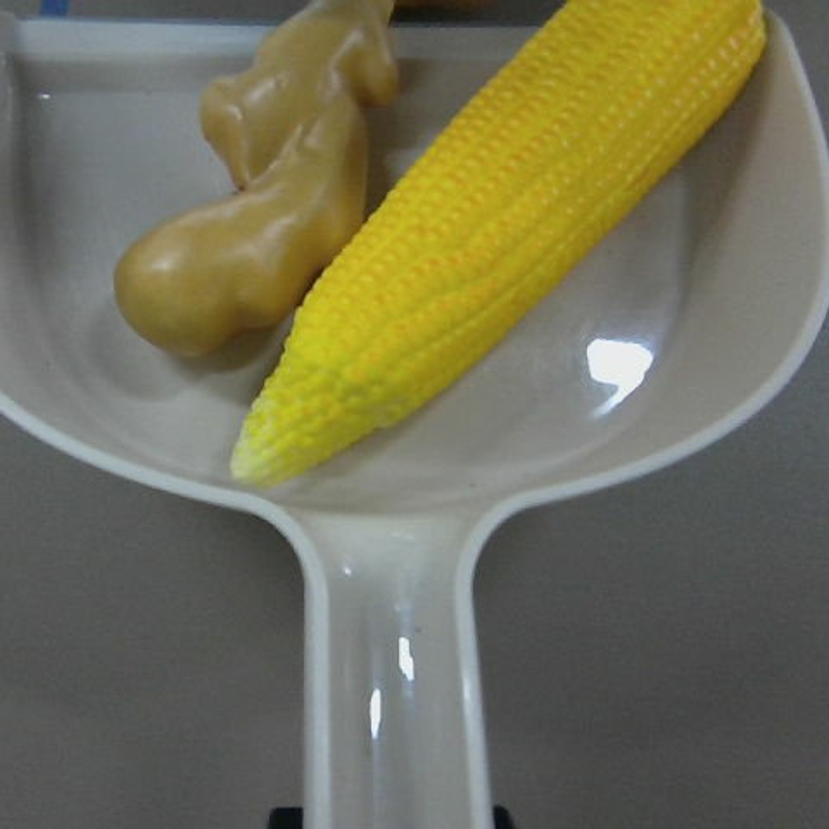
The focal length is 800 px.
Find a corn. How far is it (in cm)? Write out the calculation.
Pixel: (560, 145)
Edges: (417, 161), (549, 291)
Span in the image = √((549 - 417)² + (291 - 161)²) = 185 px
True span ≈ 5.0 cm
Distance from the camera = focal length × true span / span in the image = 800 × 5.0 / 185 = 21.6 cm
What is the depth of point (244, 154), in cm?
22.6
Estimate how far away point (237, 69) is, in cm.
25.4
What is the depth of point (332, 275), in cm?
20.9
